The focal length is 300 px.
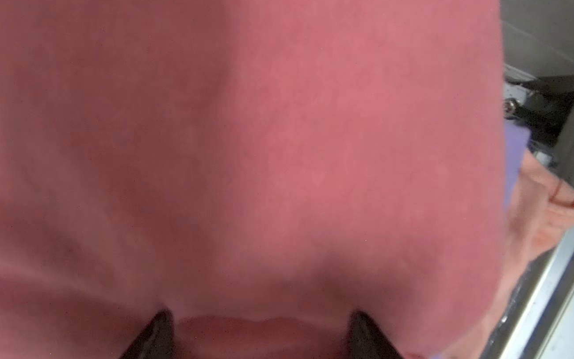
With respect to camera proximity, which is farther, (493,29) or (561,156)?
(561,156)

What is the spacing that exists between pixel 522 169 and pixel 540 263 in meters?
0.059

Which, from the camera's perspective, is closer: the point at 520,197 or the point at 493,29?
the point at 493,29

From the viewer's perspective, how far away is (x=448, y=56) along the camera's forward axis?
9.3cm

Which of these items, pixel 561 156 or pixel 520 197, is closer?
pixel 520 197

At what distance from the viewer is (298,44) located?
7.7cm

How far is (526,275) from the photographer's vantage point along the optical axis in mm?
181

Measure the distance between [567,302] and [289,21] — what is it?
0.688 ft

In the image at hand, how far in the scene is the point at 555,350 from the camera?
0.605ft

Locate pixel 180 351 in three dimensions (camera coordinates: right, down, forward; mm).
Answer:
(-33, 49, 93)

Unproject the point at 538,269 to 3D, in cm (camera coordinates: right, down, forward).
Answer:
(13.6, 4.5, 17.8)

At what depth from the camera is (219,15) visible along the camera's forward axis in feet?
0.238

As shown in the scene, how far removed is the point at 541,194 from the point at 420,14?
113 mm

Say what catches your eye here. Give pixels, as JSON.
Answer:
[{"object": "salmon-pink t-shirt", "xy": [180, 98]}]

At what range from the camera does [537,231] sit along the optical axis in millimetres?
155

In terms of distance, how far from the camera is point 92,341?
0.098m

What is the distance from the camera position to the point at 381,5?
0.265 ft

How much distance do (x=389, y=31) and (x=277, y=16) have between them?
3.3 centimetres
